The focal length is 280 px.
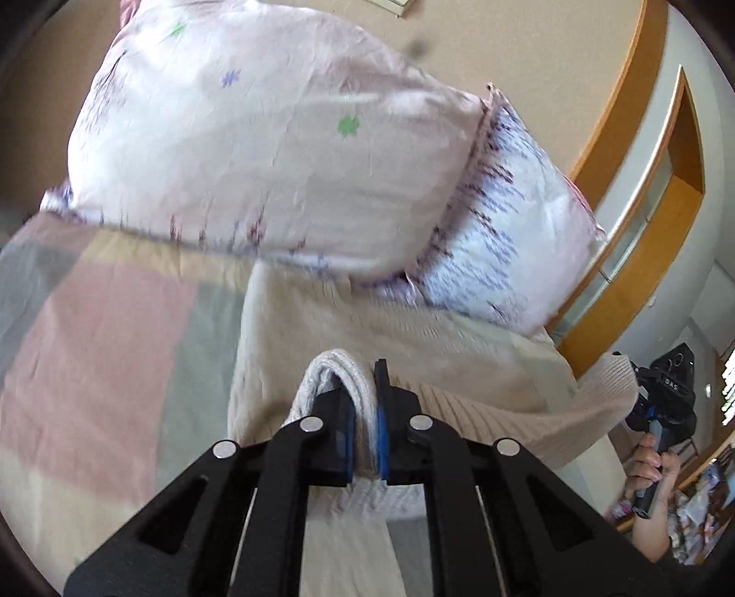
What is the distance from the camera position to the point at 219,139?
0.194 metres

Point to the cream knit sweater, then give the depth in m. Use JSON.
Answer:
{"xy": [413, 331], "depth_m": 0.371}

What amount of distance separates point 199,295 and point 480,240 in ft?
1.281

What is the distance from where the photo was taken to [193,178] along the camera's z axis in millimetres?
207

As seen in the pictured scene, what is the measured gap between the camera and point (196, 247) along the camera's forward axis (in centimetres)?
26.4

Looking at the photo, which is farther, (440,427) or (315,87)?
(315,87)

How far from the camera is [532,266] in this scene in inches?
17.11

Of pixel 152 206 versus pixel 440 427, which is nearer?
pixel 440 427

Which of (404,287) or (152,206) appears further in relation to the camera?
(404,287)

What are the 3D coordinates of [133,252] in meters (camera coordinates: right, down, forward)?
(-0.244, -0.051, 0.220)

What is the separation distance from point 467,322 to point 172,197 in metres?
0.471

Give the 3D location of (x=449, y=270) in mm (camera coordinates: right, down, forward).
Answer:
(134, -48, 435)

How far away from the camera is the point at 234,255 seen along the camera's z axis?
290 mm

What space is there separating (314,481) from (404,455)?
0.087ft

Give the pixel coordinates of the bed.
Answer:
[100, 349]

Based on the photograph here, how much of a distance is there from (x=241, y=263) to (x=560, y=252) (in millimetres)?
531

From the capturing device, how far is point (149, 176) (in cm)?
18.7

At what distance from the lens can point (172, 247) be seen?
25.7cm

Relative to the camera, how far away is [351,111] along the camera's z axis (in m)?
0.223
